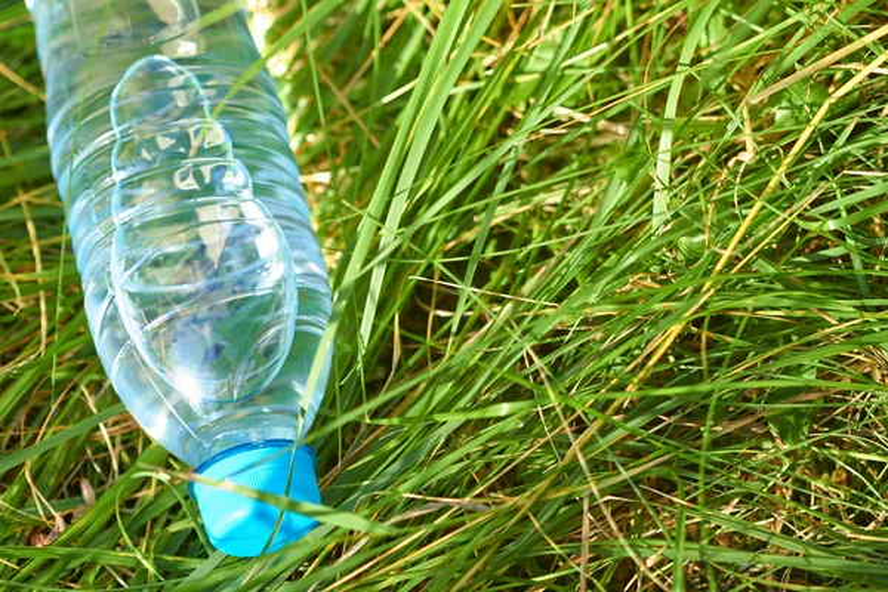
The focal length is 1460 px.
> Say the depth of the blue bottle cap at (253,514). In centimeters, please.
33.8 centimeters
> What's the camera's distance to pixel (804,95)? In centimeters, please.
36.3 centimeters
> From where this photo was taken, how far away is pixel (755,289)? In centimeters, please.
35.2 centimeters
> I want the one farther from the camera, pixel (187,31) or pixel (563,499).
pixel (187,31)
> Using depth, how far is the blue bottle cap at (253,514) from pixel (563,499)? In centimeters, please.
7.2 centimeters
